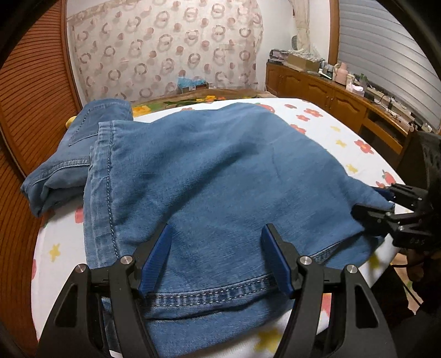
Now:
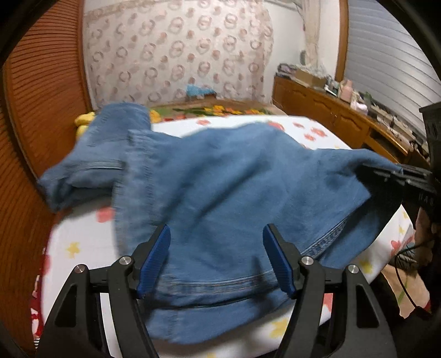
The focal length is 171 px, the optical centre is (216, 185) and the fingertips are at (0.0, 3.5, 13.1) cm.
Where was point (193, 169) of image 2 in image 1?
[159, 157]
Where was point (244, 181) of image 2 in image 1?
[223, 168]
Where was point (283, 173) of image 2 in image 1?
[273, 158]
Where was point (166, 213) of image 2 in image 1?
[124, 208]
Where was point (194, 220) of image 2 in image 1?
[158, 218]
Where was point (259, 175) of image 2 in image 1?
[243, 160]
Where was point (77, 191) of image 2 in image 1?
[55, 192]
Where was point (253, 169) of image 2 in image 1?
[235, 154]
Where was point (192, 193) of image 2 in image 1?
[157, 185]
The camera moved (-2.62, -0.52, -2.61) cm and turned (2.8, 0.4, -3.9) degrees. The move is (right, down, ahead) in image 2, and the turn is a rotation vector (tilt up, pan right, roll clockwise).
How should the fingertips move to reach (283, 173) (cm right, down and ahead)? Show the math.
Match in image 1: (273, 158)
Lens distortion: too large to triangulate
Depth ~ 16.3 cm
Right of the camera ~ 6.8 cm
Down from the camera ~ -1.2 cm
From the fingertips = (right, down, depth) - fingertips = (6.8, -1.2, 16.3) - (0.0, 3.5, 13.1) = (6.8, -4.7, 3.2) cm
Between the fingers? no
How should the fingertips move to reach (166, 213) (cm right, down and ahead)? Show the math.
Match in image 1: (124, 208)
Lens distortion: too large to triangulate
Depth ~ 13.7 cm
Right of the camera ~ -4.2 cm
Down from the camera ~ 2.4 cm
From the fingertips = (right, down, depth) - fingertips = (-4.2, 2.4, 13.7) - (0.0, 3.5, 13.1) = (-4.2, -1.1, 0.6) cm
Between the fingers? maybe
